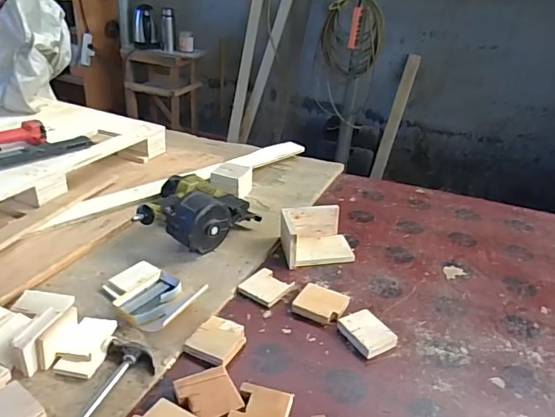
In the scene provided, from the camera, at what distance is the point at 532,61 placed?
6.162 feet

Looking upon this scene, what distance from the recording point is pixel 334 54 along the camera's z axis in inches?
80.29

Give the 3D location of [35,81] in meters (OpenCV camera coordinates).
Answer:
(-0.755, -0.395, 1.424)

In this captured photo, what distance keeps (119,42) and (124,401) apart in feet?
7.426

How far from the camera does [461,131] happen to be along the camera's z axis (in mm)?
2218

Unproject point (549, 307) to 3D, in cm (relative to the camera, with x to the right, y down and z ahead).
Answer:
(54.8, 19.9, 91.6)

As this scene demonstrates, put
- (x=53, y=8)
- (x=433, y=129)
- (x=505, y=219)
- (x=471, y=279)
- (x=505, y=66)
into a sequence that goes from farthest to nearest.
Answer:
1. (x=433, y=129)
2. (x=505, y=66)
3. (x=53, y=8)
4. (x=505, y=219)
5. (x=471, y=279)

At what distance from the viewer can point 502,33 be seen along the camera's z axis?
74.93 inches

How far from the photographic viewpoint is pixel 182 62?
2501 mm

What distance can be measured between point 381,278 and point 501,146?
58.20 inches

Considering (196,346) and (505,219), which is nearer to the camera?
(196,346)

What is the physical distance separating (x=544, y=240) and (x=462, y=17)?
1232mm

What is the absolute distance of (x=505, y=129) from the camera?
2078 mm

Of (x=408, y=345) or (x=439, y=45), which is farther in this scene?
(x=439, y=45)

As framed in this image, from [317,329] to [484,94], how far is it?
166.5cm

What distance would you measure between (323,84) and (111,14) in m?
1.257

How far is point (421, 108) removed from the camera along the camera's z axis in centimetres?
225.8

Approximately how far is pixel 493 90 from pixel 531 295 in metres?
1.365

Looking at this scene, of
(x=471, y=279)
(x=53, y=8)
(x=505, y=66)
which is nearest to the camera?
(x=471, y=279)

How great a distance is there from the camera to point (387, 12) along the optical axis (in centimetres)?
210.1

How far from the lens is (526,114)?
199.2 cm

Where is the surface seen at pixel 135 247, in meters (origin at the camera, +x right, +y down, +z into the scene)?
(-0.319, 0.089, 1.030)

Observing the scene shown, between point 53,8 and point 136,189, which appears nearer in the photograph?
point 136,189
